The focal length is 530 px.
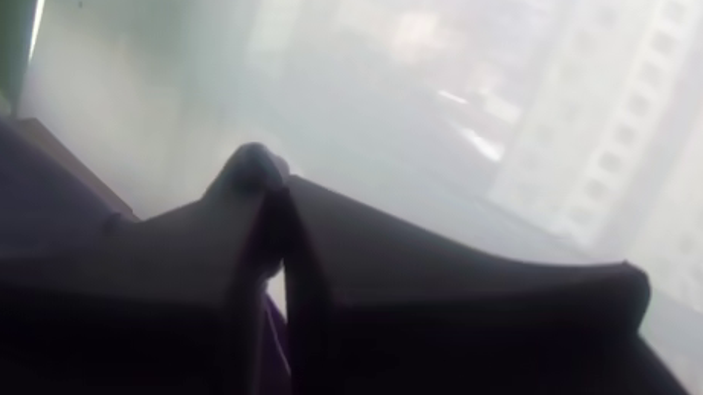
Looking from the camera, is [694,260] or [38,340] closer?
[38,340]

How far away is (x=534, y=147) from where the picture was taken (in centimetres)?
71.5

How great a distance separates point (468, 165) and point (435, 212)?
96 mm

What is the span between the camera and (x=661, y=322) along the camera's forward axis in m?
0.701

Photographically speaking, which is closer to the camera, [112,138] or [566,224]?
[566,224]

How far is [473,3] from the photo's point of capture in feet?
2.255

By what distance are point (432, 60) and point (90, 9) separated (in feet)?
2.687

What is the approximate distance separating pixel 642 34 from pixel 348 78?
0.452 m

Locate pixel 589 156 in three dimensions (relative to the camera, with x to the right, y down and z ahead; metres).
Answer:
(0.333, -0.039, 0.683)

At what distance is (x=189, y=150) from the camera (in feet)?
3.326

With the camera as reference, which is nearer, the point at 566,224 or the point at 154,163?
the point at 566,224

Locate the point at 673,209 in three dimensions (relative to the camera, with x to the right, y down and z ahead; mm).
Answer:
(455, 49, 649)

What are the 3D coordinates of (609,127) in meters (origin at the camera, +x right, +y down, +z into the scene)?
(0.356, -0.075, 0.659)

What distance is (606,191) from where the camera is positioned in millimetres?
687

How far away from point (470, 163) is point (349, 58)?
0.248 meters

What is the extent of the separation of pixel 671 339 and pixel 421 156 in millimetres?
516

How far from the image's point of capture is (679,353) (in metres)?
0.698

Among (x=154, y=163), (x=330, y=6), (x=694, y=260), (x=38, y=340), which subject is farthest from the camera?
(x=154, y=163)

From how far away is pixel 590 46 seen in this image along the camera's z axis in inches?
25.01

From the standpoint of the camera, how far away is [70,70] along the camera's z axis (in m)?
1.142

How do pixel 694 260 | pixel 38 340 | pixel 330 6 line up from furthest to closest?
pixel 330 6 > pixel 694 260 > pixel 38 340

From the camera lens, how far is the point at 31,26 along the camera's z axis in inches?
47.06

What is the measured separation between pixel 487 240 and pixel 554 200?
0.398ft
